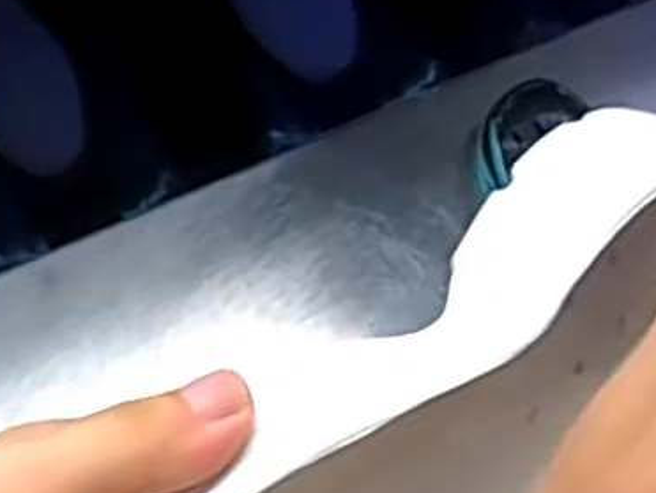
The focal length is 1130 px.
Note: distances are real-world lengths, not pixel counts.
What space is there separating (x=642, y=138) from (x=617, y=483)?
0.133m

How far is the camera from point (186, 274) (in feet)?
2.062

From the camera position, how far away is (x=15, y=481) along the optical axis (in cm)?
19.5

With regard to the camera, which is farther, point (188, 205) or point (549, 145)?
point (188, 205)

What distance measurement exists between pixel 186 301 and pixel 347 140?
0.142 meters

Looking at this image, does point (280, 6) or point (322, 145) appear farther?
point (280, 6)

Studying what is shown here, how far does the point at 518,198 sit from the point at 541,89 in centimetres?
38.4

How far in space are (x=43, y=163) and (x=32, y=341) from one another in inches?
5.23

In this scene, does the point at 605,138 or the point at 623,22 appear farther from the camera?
the point at 623,22

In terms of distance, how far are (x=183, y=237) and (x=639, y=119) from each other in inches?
14.42

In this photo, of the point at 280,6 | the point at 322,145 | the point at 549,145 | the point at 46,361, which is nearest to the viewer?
the point at 549,145

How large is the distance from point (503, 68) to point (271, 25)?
0.155 m

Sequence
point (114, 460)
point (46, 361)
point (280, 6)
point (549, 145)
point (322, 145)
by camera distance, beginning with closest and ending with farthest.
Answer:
point (114, 460), point (549, 145), point (46, 361), point (322, 145), point (280, 6)

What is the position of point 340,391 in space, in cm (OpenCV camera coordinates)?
(0.2, 3.1, 24.4)

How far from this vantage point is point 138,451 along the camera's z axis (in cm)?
20.8

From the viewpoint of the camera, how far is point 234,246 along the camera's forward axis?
636 millimetres

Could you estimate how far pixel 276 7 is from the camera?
745 mm

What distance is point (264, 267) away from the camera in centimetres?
63.7

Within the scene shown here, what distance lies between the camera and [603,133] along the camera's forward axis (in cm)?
30.1

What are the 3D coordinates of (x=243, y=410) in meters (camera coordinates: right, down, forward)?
(-0.017, 0.032, 0.223)

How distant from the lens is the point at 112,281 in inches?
24.58

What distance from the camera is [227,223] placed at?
63.8cm

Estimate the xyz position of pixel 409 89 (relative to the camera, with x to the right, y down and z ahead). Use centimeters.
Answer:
(5.4, -10.5, 74.9)
